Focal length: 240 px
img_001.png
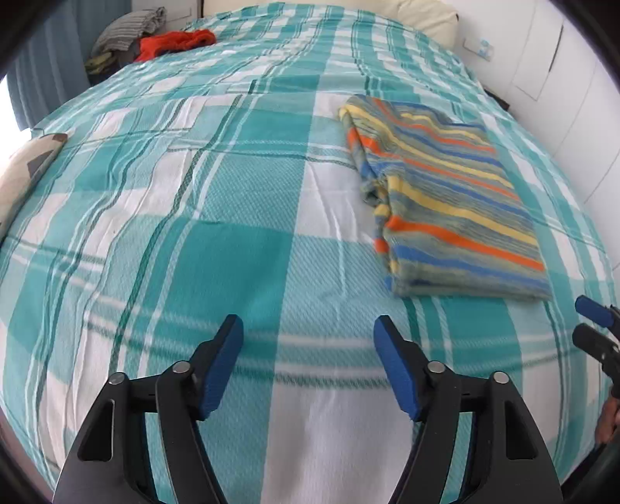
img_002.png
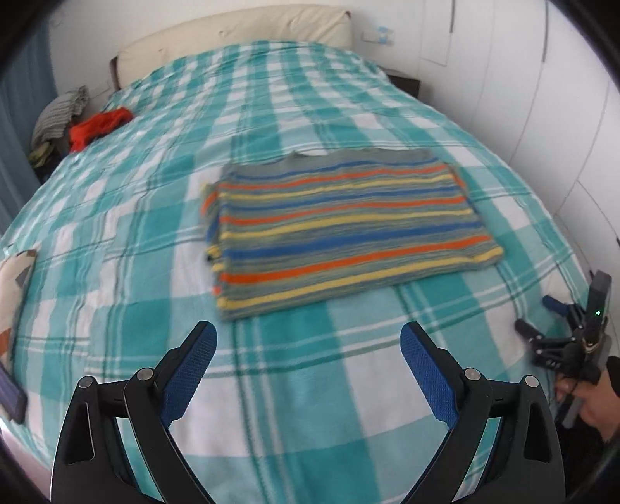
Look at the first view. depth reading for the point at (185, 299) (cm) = 12
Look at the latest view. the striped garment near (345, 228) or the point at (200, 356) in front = point at (200, 356)
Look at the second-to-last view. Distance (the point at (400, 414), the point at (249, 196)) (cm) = 17
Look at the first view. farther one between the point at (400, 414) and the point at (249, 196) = point at (249, 196)
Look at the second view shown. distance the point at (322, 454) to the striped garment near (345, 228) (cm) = 24
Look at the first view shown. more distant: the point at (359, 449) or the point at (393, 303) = point at (393, 303)
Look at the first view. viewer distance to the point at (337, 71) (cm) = 37
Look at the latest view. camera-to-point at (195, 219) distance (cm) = 31
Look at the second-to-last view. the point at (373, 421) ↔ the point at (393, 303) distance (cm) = 7
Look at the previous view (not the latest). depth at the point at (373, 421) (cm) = 10
